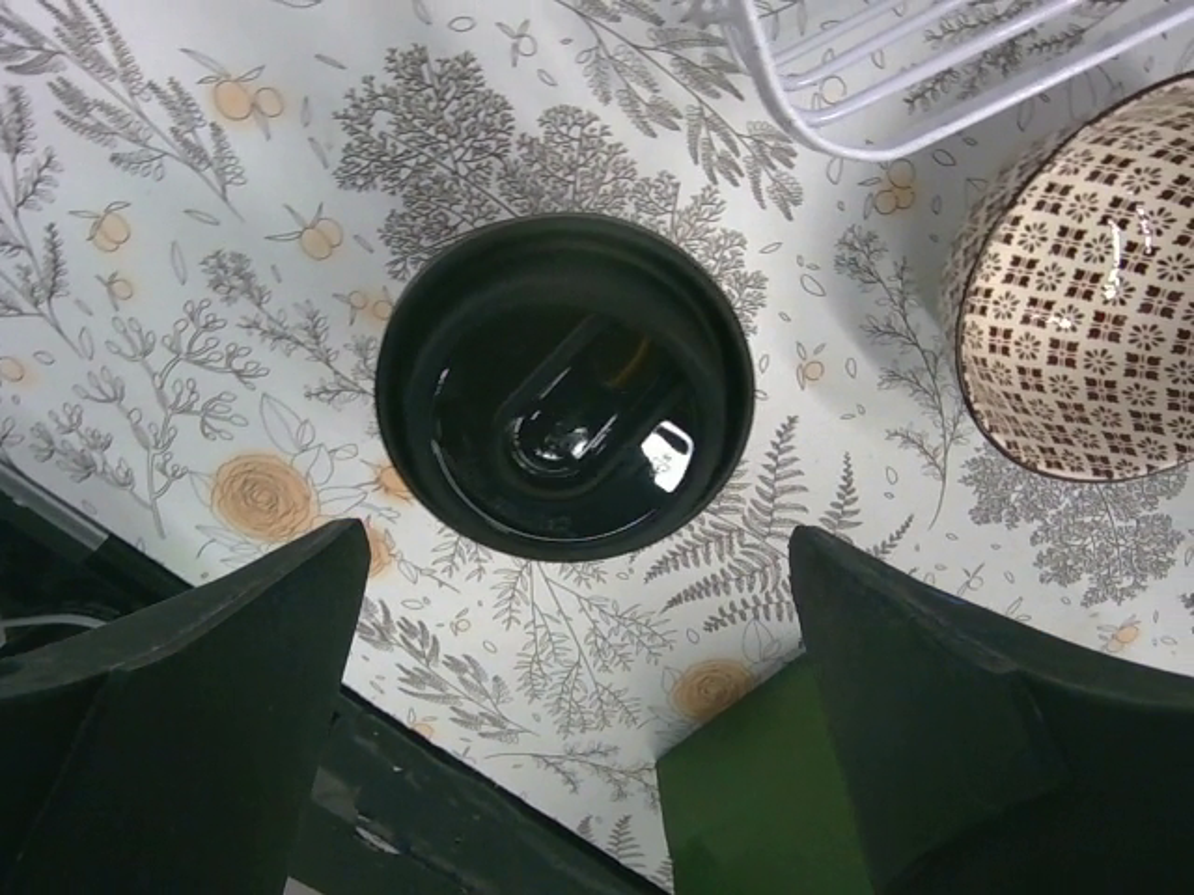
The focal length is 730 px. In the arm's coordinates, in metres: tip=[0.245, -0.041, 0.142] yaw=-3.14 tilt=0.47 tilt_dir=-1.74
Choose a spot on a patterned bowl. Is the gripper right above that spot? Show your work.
Patterned bowl: pixel (1068, 288)
Spot straight below the gripper: (568, 492)
Offset right in the picture ≈ 0.179 m
Offset up in the picture ≈ 0.028 m
Picture right, in the arm's axes = (cos(yaw), sin(yaw)) = (cos(-3.14), sin(-3.14)) = (-1.000, -0.002)
Picture up, in the arm's axes = (-sin(yaw), cos(yaw)) = (0.002, -1.000)
Move = offset right × picture right + offset up × picture up = 0.179 × (-1.000, -0.002) + 0.028 × (0.002, -1.000) = (-0.179, -0.028) m
Goal = tip + move = (0.245, -0.041) + (-0.179, -0.028) = (0.066, -0.069) m
Distance to move = √((-0.179)² + (-0.028)²) = 0.181 m
Lined up (within 0.02 m)? 0.181 ≥ 0.02, so no
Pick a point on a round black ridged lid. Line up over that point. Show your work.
Round black ridged lid: pixel (566, 383)
Spot straight below the gripper: (568, 492)
Offset right in the picture ≈ -0.001 m
Offset up in the picture ≈ 0.027 m
Picture right, in the arm's axes = (cos(yaw), sin(yaw)) = (cos(-3.14), sin(-3.14)) = (-1.000, -0.002)
Picture up, in the arm's axes = (-sin(yaw), cos(yaw)) = (0.002, -1.000)
Move = offset right × picture right + offset up × picture up = -0.001 × (-1.000, -0.002) + 0.027 × (0.002, -1.000) = (0.001, -0.027) m
Goal = tip + move = (0.245, -0.041) + (0.001, -0.027) = (0.246, -0.068) m
Distance to move = √(0.001² + (-0.027)²) = 0.027 m
Lined up before moving (within 0.02 m)? 0.027 ≥ 0.02, so no
